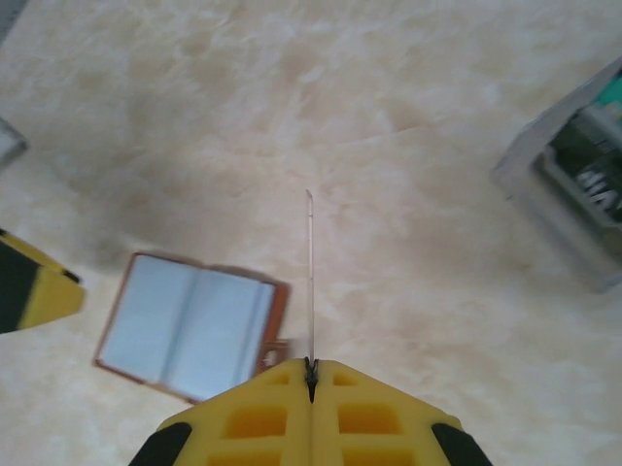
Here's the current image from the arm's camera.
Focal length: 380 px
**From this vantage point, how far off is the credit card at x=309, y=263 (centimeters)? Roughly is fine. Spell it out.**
Thirty centimetres.

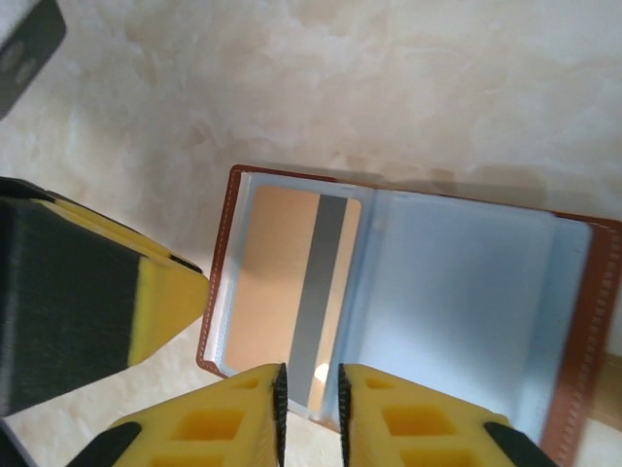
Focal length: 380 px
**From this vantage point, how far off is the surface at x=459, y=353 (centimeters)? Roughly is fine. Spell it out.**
Thirteen centimetres.

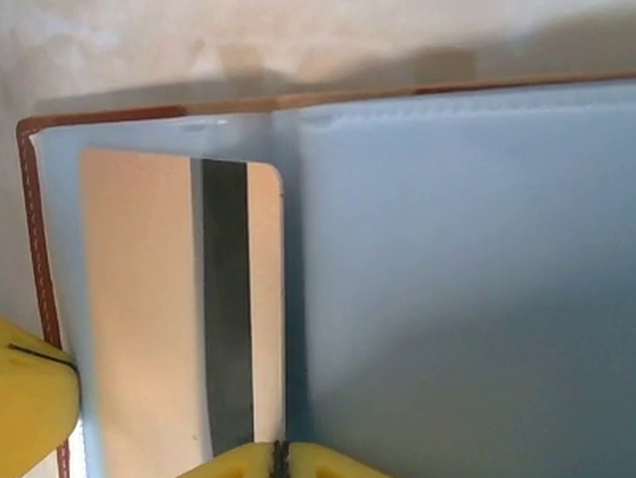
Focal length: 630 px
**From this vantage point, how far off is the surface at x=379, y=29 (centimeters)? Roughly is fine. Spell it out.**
Nine centimetres.

